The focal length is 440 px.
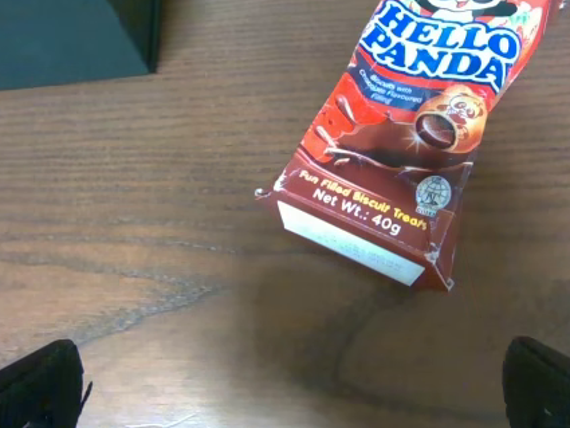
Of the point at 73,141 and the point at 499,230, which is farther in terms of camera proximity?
the point at 73,141

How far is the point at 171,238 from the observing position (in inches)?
7.49

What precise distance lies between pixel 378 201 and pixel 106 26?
0.450 feet

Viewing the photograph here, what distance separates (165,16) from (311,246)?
0.15 m

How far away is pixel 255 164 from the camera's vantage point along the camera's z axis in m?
0.20

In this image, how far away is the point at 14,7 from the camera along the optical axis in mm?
168

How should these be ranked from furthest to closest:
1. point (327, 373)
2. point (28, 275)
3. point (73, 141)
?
point (73, 141)
point (28, 275)
point (327, 373)

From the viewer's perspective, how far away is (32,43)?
19.0cm

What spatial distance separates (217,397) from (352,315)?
61 mm

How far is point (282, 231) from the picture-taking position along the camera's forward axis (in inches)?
7.38

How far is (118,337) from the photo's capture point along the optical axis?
0.18 m

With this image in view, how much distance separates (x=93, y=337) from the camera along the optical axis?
179 mm

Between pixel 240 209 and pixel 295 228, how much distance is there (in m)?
0.03

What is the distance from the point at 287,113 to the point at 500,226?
106mm

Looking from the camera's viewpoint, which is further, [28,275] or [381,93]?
[28,275]

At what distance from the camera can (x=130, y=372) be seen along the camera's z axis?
173mm

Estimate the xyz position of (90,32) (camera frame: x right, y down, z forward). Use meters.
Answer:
(-0.084, -0.078, 0.186)

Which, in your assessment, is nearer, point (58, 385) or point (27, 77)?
point (58, 385)

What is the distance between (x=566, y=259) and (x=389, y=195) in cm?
9.1

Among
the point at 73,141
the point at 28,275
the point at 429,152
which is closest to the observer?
the point at 429,152

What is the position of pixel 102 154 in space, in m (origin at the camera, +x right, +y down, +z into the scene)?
(-0.086, -0.028, 0.206)

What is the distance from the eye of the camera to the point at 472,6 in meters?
0.16

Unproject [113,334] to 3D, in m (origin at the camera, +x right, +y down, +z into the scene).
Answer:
(-0.071, 0.050, 0.179)
